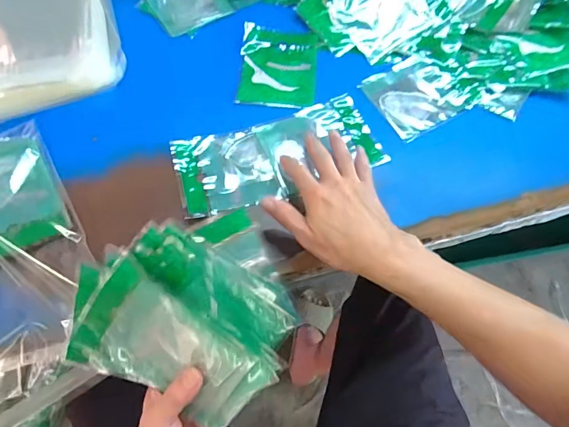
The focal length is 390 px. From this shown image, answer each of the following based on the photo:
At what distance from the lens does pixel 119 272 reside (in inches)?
12.92

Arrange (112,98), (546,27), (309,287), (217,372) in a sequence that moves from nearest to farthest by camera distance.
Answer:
(217,372)
(112,98)
(546,27)
(309,287)

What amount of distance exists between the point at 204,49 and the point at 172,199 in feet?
0.802

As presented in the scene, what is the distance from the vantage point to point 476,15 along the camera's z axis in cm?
54.1

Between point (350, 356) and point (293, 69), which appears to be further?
point (350, 356)

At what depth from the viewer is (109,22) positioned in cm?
52.2

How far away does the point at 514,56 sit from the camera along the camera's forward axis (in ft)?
1.724

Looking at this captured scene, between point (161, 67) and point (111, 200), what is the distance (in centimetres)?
21.1

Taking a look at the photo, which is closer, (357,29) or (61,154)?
(61,154)

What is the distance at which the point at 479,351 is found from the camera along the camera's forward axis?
32.9 centimetres

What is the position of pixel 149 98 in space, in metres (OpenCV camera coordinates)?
(-0.174, -0.148, 0.498)

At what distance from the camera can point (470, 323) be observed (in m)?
0.321

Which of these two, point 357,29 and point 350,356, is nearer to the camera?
point 357,29

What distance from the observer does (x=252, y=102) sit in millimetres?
503

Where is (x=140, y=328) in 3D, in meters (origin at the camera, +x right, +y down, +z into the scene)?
(-0.126, 0.101, 0.339)

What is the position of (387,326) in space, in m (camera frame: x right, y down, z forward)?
(0.161, 0.177, 0.605)

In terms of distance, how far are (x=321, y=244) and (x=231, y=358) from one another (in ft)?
0.427

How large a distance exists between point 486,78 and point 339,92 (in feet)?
0.664

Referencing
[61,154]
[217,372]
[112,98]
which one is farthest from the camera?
[112,98]

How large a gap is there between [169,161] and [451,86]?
0.383 metres

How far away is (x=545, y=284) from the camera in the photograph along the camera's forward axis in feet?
3.803

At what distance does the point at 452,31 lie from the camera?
0.543m

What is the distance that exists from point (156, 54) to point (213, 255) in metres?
0.326
